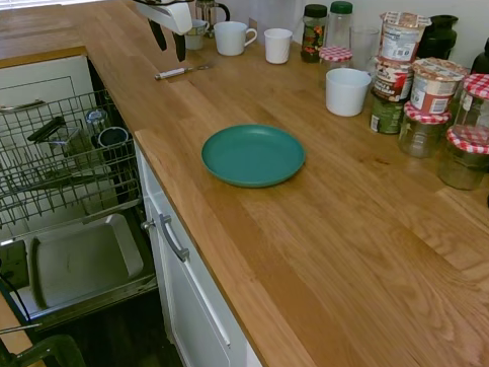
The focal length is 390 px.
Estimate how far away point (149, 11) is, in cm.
94.9
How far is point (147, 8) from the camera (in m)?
0.949
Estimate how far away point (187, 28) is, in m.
0.891
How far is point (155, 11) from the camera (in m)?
0.925
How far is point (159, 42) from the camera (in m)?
1.025
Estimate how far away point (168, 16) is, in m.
0.890
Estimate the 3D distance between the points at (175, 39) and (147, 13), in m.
0.103
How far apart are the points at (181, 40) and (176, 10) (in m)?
0.100
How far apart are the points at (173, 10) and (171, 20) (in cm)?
3.9
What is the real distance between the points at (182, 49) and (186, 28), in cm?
8.7
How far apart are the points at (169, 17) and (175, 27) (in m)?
0.026
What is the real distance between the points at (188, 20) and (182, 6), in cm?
3.4
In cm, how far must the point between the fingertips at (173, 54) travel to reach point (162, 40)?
4.9
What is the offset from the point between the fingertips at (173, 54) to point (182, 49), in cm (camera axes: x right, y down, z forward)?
3.2, -0.1, -5.5
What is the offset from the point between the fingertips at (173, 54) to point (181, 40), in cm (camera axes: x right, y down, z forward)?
3.3, -1.8, -7.7
